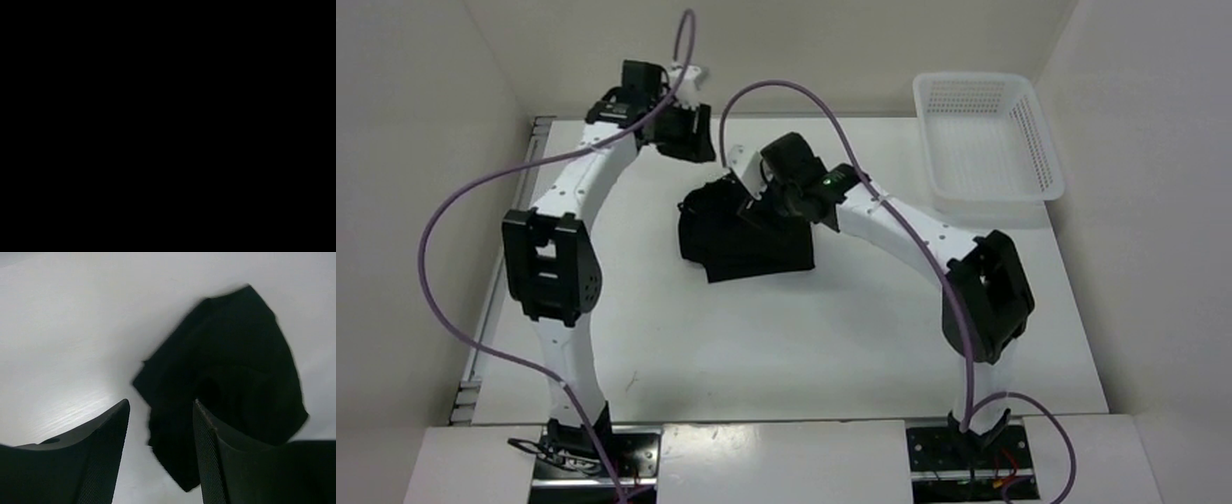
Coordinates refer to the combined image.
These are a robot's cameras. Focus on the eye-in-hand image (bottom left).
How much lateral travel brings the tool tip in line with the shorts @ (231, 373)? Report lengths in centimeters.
right 10.4 cm

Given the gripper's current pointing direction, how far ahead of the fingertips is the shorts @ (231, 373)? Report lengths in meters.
around 0.132 m

